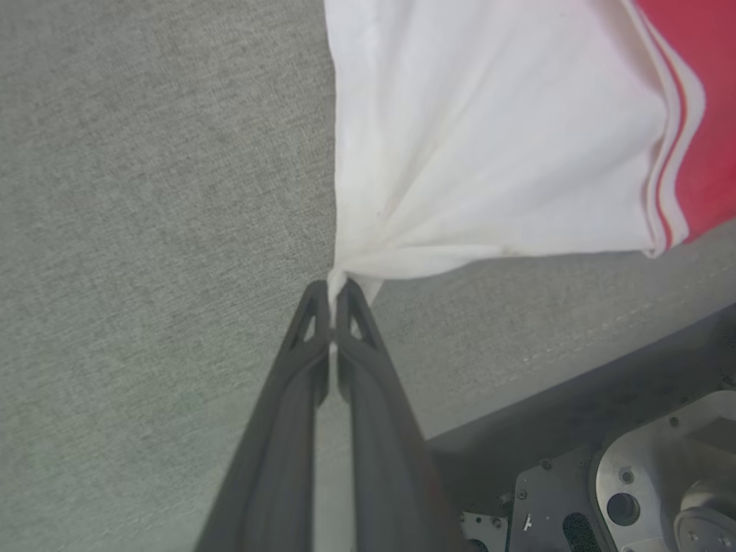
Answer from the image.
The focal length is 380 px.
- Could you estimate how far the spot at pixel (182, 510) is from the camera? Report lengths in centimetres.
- It's 12.9 centimetres away.
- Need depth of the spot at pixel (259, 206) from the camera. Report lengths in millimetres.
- That's 128 millimetres.
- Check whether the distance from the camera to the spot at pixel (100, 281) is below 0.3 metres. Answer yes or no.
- yes
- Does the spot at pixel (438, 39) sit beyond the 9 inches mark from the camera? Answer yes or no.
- no
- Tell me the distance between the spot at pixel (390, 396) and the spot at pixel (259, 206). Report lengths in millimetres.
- That's roughly 86 millimetres.
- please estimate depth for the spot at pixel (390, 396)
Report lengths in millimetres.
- Around 69 millimetres.
